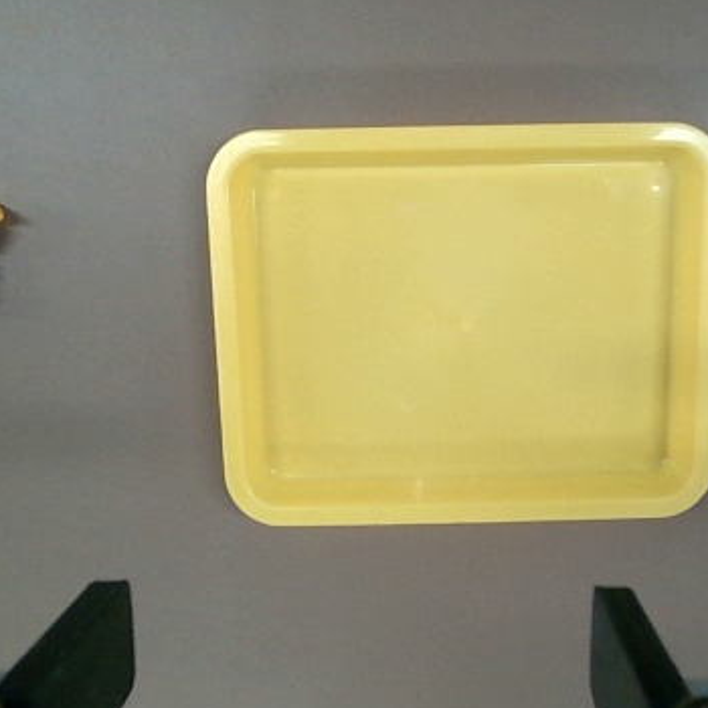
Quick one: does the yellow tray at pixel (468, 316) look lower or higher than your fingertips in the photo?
higher
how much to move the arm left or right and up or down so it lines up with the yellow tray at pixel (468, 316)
4.6 cm right, then 1.8 cm up
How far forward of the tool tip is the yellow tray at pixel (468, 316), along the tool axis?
approx. 37.7 cm
